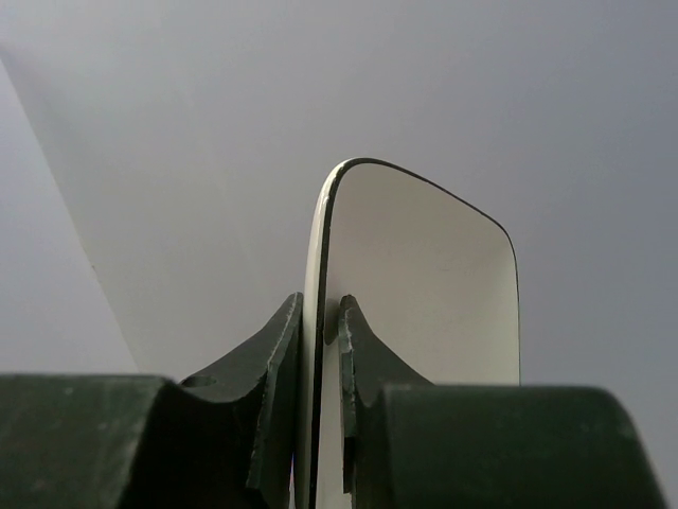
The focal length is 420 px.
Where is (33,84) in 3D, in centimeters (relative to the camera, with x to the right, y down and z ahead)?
(-51.7, -29.8, 69.3)

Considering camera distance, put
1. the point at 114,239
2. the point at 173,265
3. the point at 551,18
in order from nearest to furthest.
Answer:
the point at 551,18 → the point at 173,265 → the point at 114,239

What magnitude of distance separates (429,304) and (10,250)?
2.442ft

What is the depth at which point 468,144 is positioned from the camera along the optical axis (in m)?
0.379

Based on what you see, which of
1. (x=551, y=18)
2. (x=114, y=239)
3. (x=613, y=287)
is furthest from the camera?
(x=114, y=239)

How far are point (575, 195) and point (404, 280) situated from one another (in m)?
0.236

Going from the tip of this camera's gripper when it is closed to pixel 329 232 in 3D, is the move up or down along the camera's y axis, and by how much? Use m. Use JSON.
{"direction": "up", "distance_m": 0.025}

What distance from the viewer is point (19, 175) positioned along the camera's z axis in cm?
69.9

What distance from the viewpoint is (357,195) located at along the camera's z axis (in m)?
0.154

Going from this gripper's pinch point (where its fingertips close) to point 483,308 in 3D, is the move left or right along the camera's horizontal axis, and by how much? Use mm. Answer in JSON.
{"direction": "right", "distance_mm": 85}

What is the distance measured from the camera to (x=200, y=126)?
1.766 feet

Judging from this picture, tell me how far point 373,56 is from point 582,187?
0.225m

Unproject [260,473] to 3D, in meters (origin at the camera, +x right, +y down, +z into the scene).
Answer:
(-0.013, 0.033, 0.065)

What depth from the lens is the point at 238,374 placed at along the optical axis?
7.9 cm

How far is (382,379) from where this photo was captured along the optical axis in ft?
0.256

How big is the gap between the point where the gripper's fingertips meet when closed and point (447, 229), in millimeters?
85

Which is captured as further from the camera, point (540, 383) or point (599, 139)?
point (540, 383)

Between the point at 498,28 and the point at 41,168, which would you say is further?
the point at 41,168

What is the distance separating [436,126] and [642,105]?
15.8cm

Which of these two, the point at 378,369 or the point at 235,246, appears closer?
the point at 378,369

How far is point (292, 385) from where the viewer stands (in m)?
0.101

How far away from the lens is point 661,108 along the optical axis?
298 mm

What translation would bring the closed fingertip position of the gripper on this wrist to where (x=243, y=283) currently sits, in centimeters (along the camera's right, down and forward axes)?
(-12.9, 1.6, 43.5)

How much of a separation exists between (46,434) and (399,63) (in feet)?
1.370

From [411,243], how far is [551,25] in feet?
0.849

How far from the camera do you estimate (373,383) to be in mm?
75

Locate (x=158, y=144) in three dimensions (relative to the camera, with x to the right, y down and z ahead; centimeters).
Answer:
(-25.8, -16.5, 58.6)
